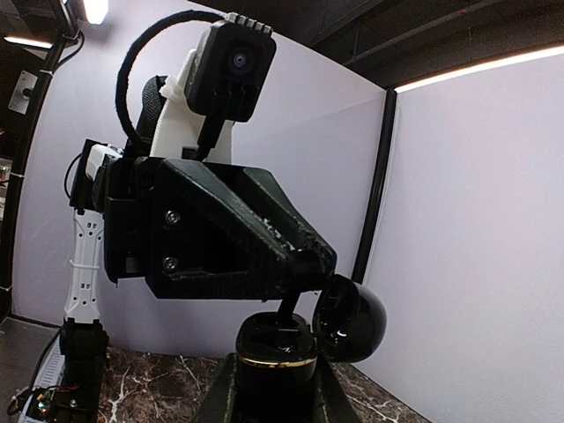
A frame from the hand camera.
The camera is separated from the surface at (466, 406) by 50 centimetres.
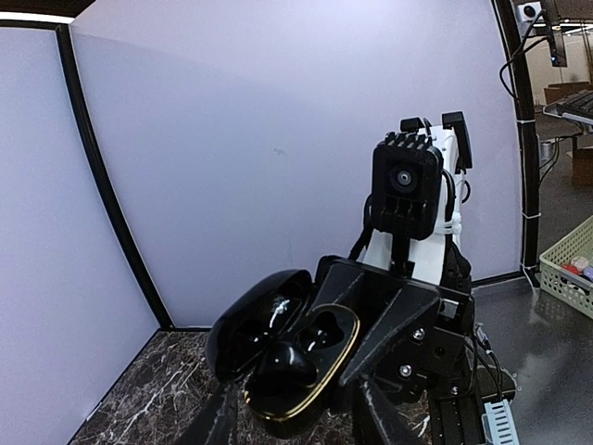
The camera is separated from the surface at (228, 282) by 82 centimetres.
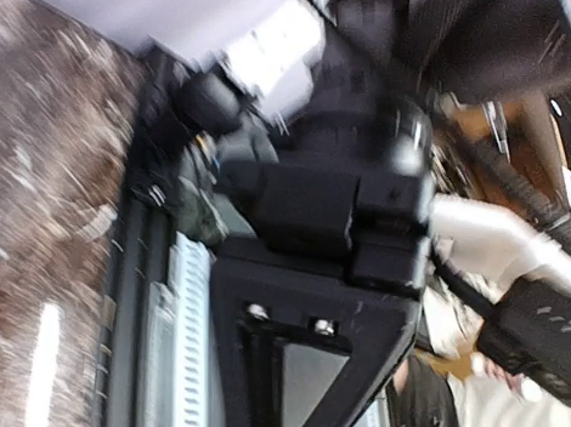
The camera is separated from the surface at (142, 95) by 53 centimetres.
